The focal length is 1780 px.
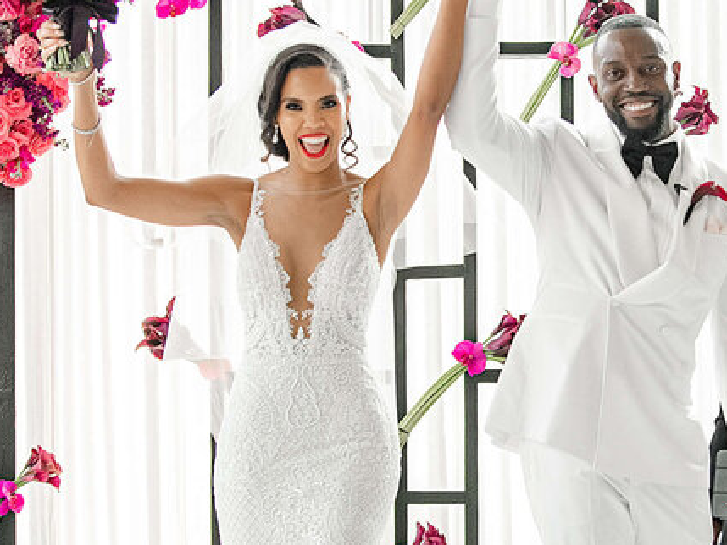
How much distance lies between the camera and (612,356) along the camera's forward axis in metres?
3.86

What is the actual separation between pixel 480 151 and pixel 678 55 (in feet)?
7.63

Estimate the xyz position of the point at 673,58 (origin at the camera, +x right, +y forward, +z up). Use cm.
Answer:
(106, 607, 73)

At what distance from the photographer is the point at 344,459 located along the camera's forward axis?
3934 mm

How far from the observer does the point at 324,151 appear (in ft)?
13.3

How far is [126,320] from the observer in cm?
602

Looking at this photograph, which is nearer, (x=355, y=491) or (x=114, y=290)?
(x=355, y=491)

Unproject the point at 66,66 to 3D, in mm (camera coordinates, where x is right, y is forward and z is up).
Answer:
(-698, 4289, 486)

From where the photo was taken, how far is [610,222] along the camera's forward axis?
3.94 metres

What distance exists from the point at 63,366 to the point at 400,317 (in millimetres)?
1210

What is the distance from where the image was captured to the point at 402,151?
398cm

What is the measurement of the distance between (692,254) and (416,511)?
7.51 ft

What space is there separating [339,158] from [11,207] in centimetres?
155

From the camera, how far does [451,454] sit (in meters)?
5.87

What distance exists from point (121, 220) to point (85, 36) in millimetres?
1619

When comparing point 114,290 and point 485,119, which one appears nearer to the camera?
point 485,119

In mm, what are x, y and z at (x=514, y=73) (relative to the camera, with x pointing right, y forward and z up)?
(505, 5950, 664)

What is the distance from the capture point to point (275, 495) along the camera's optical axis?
3.95 metres

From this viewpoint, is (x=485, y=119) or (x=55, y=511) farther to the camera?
(x=55, y=511)

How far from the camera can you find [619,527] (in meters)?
3.81

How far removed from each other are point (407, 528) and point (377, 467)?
1547mm
